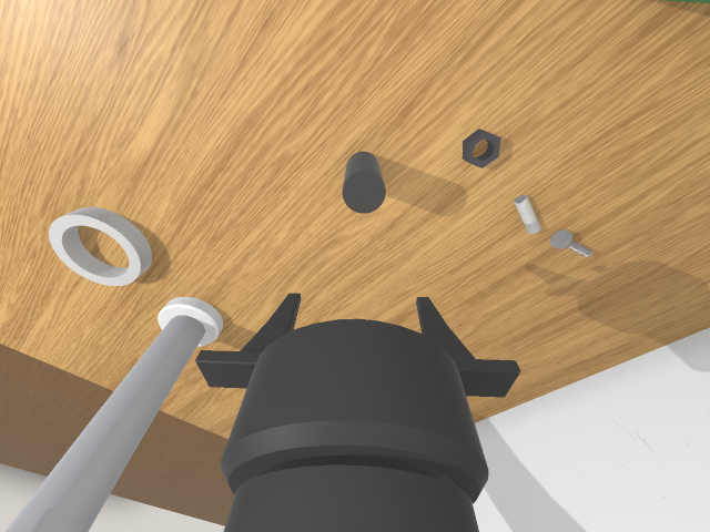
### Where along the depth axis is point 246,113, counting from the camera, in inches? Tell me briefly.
11.2 inches or so.

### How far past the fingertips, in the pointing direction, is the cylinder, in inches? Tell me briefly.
Around 4.5 inches forward.

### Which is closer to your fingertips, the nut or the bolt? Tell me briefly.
The nut is the closer one.

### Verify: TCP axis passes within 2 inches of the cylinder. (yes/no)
Yes.

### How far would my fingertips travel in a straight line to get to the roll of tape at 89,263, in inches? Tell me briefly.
I estimate 16.4 inches.

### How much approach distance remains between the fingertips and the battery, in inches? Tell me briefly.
It's 7.3 inches.

